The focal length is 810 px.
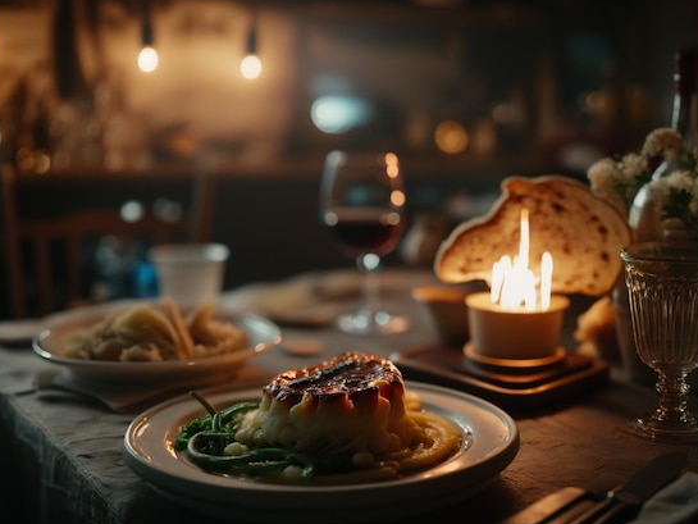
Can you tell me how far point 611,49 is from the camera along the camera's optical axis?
172 inches

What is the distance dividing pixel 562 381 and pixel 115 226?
142 cm

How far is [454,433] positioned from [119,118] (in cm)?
299

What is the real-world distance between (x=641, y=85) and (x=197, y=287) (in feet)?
11.0

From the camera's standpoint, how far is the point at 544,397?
1.04 metres

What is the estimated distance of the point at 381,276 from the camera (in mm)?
2111

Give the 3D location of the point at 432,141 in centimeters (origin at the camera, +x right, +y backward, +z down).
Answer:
(42, -407, -61)

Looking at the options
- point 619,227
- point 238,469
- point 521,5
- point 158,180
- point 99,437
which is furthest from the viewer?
point 521,5

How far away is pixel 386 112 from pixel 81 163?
1500 mm

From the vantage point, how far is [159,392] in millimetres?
1071

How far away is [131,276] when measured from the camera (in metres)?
2.99

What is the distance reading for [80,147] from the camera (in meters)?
3.37

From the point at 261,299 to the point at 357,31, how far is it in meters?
2.51

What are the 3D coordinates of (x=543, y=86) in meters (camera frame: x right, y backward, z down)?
(1.03, -4.26, -0.93)

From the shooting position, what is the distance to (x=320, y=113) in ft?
13.1

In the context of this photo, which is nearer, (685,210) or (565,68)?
(685,210)

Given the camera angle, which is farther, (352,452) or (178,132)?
(178,132)

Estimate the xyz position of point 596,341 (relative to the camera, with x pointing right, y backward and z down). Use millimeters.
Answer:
(386, -1261, 124)

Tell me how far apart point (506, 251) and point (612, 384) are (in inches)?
9.6

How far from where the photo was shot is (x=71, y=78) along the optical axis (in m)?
3.40

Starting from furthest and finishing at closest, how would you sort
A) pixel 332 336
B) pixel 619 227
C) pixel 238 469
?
pixel 332 336 → pixel 619 227 → pixel 238 469

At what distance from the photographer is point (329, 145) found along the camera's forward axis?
3.96 metres

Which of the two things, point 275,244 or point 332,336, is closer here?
point 332,336
